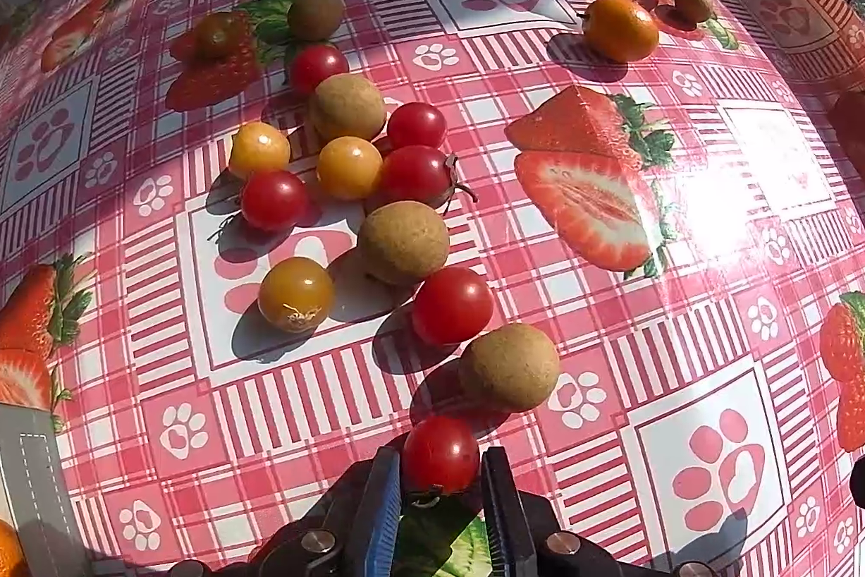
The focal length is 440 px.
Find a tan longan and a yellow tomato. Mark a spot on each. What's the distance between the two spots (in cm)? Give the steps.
Tan longan: pixel (509, 357), depth ≈ 11.6 cm
Yellow tomato: pixel (295, 295), depth ≈ 11.8 cm
Gap in the image plane ≈ 6.2 cm
Depth gap = 11.8 − 11.6 = 0.2 cm
Distance = √(gap in the image plane² + depth gap²) = √(6.2² + 0.2²) = 6.2 cm
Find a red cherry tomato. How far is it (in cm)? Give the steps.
Position in the image: (440, 453)
Edges: (440, 415), (440, 494)
Size in the image = 494 − 415 = 79 px
Real size ≈ 2.2 cm
Depth = focal length × real size ÷ size in the image = 440 × 2.2 ÷ 79 = 12.3 cm
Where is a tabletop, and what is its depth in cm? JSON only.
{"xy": [685, 304], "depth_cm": 14.6}
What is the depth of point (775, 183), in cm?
16.5
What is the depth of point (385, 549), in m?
0.085
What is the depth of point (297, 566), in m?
0.069
